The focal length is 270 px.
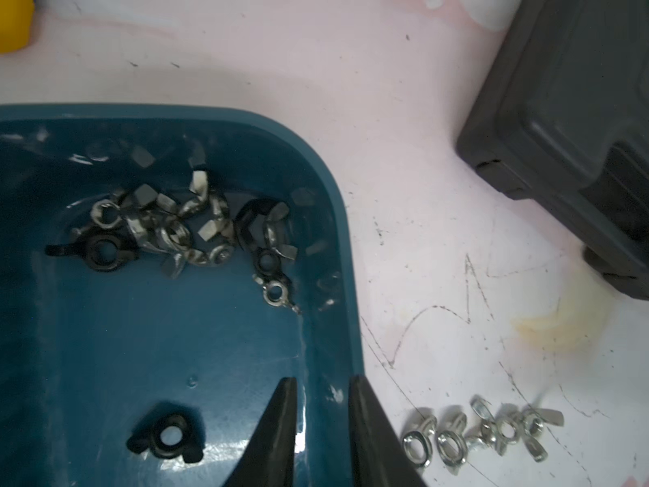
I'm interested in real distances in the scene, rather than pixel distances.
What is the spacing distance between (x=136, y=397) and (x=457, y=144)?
265 mm

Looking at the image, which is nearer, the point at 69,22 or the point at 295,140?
the point at 295,140

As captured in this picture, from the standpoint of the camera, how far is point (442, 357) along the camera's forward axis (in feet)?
0.68

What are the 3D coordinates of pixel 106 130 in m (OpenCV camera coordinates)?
(-0.085, -0.041, 0.105)

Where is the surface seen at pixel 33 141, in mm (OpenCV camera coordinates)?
(-111, -37, 103)

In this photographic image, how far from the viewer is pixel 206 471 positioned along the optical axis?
0.16 m

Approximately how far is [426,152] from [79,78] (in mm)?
224

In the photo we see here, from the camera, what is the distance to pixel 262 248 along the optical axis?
167 millimetres

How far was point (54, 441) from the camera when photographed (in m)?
0.14

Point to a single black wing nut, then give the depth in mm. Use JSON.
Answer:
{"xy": [168, 438], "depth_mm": 152}

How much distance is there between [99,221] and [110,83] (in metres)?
0.08

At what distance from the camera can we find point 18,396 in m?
0.13

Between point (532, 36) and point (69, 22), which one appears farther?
point (532, 36)

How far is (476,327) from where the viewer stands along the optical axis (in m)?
0.21

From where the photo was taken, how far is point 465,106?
0.714 ft

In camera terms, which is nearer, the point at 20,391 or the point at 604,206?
the point at 20,391

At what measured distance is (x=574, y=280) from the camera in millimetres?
242

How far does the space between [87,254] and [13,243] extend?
3.1cm
